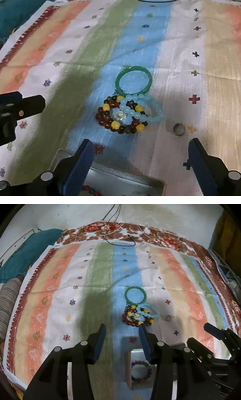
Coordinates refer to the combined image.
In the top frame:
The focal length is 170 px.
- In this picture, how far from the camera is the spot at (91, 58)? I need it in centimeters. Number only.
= 40.7
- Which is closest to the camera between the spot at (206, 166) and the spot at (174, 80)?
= spot at (206, 166)
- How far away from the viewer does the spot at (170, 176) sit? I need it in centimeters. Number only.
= 21.4
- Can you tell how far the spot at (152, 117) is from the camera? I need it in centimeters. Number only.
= 27.4
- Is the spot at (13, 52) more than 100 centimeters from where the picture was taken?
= No.
